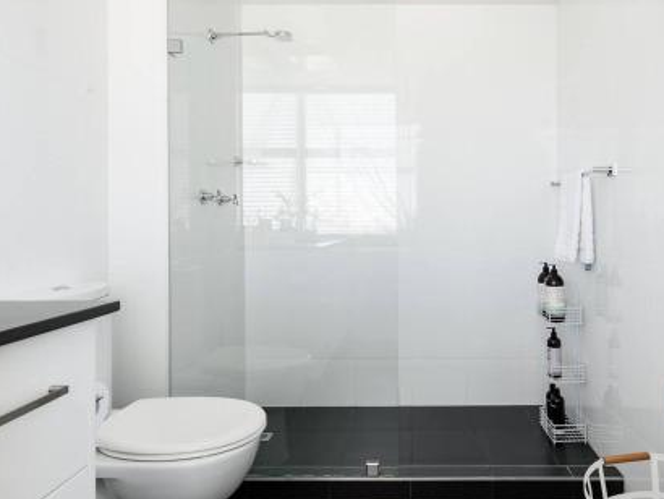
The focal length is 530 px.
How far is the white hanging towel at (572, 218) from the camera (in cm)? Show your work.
Edge pixels: (579, 171), (574, 263)
True span ≈ 37.7 cm
Span in pixels = √((579 - 574)² + (263 - 171)²) = 92 px
Depth = focal length · true span / span in pixels = 530 · 37.7 / 92 = 217.2 cm
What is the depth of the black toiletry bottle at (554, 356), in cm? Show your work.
Edge pixels: (554, 327), (555, 378)
True span ≈ 24.3 cm
Span in pixels = √((555 - 554)² + (378 - 327)²) = 51 px
Depth = focal length · true span / span in pixels = 530 · 24.3 / 51 = 252.5 cm
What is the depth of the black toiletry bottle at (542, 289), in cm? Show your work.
Edge pixels: (544, 262), (538, 313)
True span ≈ 24.3 cm
Span in pixels = √((544 - 538)² + (313 - 262)²) = 51 px
Depth = focal length · true span / span in pixels = 530 · 24.3 / 51 = 252.5 cm
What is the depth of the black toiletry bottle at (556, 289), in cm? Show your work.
Edge pixels: (554, 264), (554, 321)
True span ≈ 25.7 cm
Span in pixels = 321 - 264 = 57 px
Depth = focal length · true span / span in pixels = 530 · 25.7 / 57 = 239.0 cm
